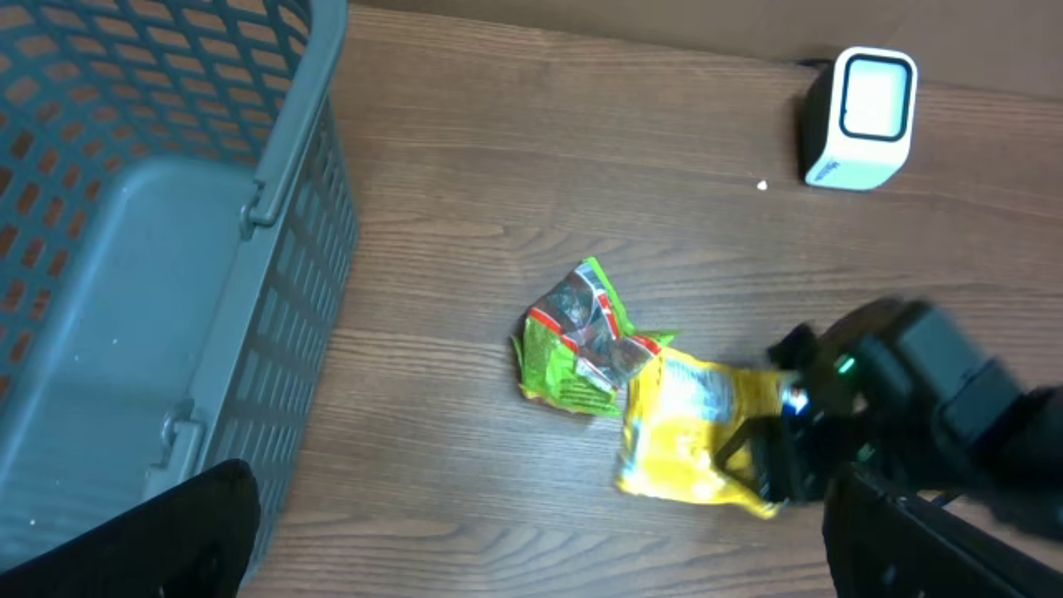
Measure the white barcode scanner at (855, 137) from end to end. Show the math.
Physical size ≈ 14.1 cm
Edges: (850, 188), (864, 47)
Apparent size = √((864 - 850)² + (188 - 47)²) = 142 px
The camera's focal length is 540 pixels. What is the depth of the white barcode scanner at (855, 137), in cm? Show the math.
Depth = focal length × physical size / apparent size = 540 × 14.1 / 142 = 53.6 cm
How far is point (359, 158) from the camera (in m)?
0.560
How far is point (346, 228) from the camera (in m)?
0.448
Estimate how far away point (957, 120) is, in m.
0.643
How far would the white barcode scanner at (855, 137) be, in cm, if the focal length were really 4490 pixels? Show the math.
Depth = focal length × physical size / apparent size = 4490 × 14.1 / 142 = 445.8 cm
